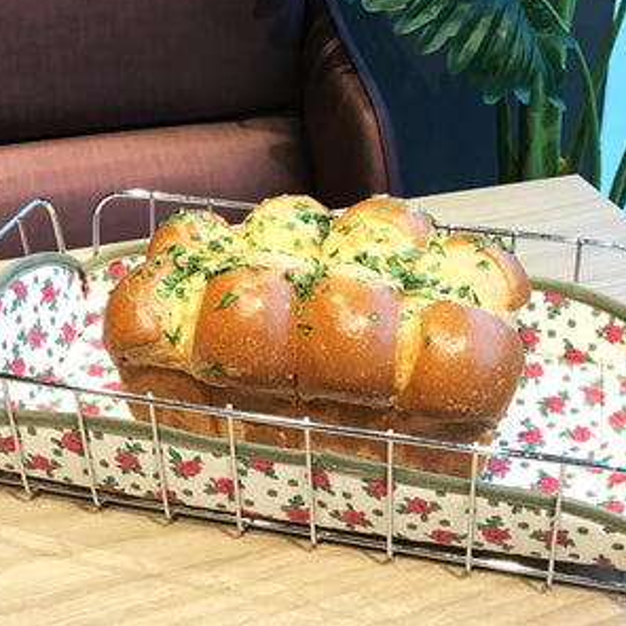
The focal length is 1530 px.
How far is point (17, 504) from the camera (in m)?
0.76
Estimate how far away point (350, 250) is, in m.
0.78
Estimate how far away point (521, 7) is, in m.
1.08
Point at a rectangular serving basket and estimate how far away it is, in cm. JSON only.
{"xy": [512, 508], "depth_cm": 69.5}
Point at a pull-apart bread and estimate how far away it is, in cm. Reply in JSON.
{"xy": [324, 324], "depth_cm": 72.9}
